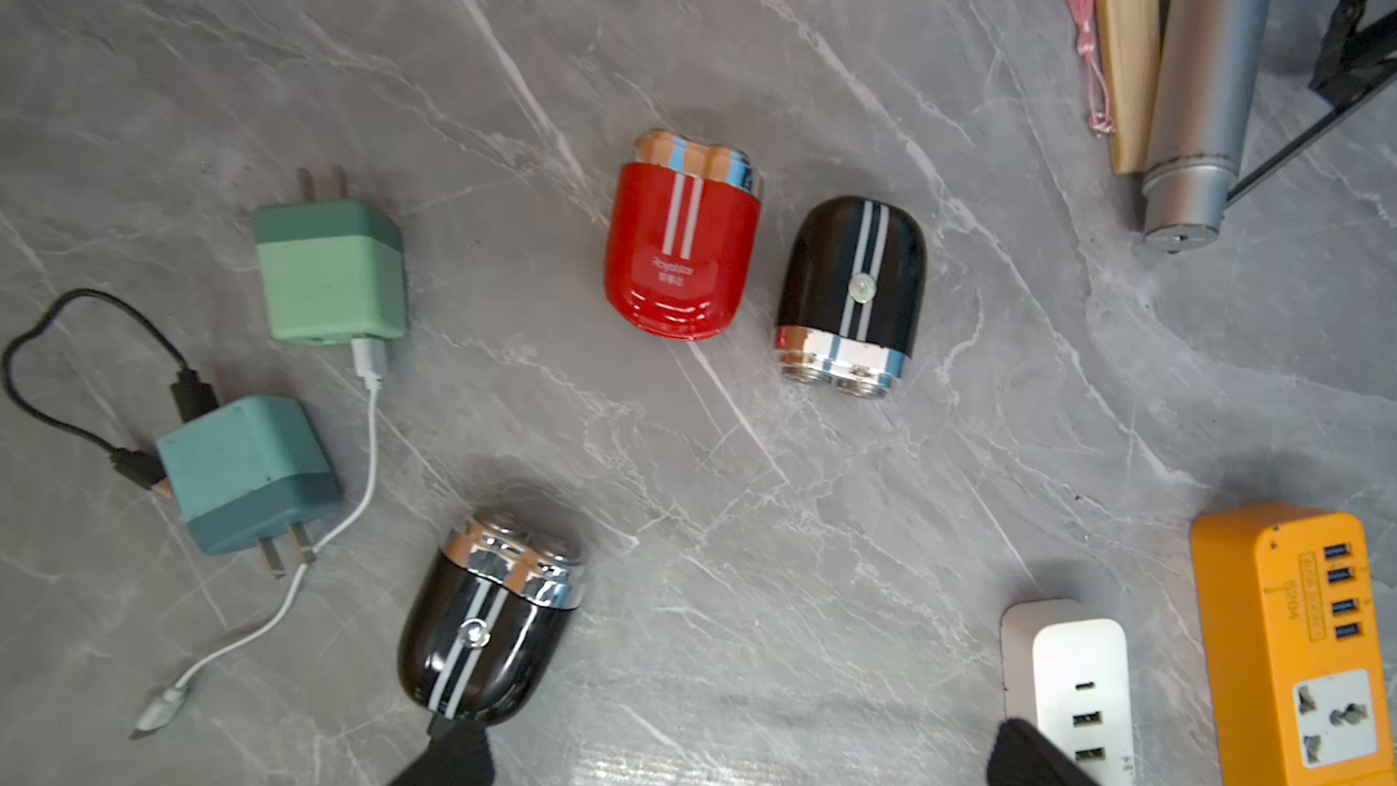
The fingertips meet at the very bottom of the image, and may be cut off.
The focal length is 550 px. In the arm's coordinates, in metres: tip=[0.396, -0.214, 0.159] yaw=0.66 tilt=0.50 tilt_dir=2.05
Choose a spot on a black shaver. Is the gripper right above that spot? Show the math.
Black shaver: pixel (504, 579)
Where the gripper would land: (713, 571)
Gap right in the picture ≈ -0.076 m
Gap up in the picture ≈ 0.006 m
Picture right, in the arm's axes = (cos(yaw), sin(yaw)) = (cos(0.66), sin(0.66)) = (0.790, 0.613)
Picture up, in the arm's axes = (-sin(yaw), cos(yaw)) = (-0.613, 0.790)
Move = gap right · picture right + gap up · picture up = -0.076 · (0.790, 0.613) + 0.006 · (-0.613, 0.790) = (-0.064, -0.042) m
Goal = tip + move = (0.396, -0.214) + (-0.064, -0.042) = (0.332, -0.256) m
Length of the move = √((-0.064)² + (-0.042)²) = 0.077 m
Lined up (within 0.02 m)? 0.077 ≥ 0.02, so no
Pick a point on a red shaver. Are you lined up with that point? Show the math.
Red shaver: pixel (689, 195)
Where the gripper would land: (713, 571)
Gap right in the picture ≈ -0.010 m
Gap up in the picture ≈ 0.138 m
Picture right, in the arm's axes = (cos(yaw), sin(yaw)) = (cos(0.66), sin(0.66)) = (0.790, 0.613)
Picture up, in the arm's axes = (-sin(yaw), cos(yaw)) = (-0.613, 0.790)
Move = gap right · picture right + gap up · picture up = -0.010 · (0.790, 0.613) + 0.138 · (-0.613, 0.790) = (-0.092, 0.103) m
Goal = tip + move = (0.396, -0.214) + (-0.092, 0.103) = (0.304, -0.111) m
Length of the move = √((-0.092)² + 0.103²) = 0.138 m
Lined up (within 0.02 m)? 0.138 ≥ 0.02, so no
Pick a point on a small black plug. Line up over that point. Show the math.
Small black plug: pixel (195, 393)
Where the gripper would land: (713, 571)
Gap right in the picture ≈ -0.198 m
Gap up in the picture ≈ 0.070 m
Picture right, in the arm's axes = (cos(yaw), sin(yaw)) = (cos(0.66), sin(0.66)) = (0.790, 0.613)
Picture up, in the arm's axes = (-sin(yaw), cos(yaw)) = (-0.613, 0.790)
Move = gap right · picture right + gap up · picture up = -0.198 · (0.790, 0.613) + 0.070 · (-0.613, 0.790) = (-0.199, -0.066) m
Goal = tip + move = (0.396, -0.214) + (-0.199, -0.066) = (0.197, -0.280) m
Length of the move = √((-0.199)² + (-0.066)²) = 0.210 m
Lined up before moving (within 0.02 m)? 0.210 ≥ 0.02, so no
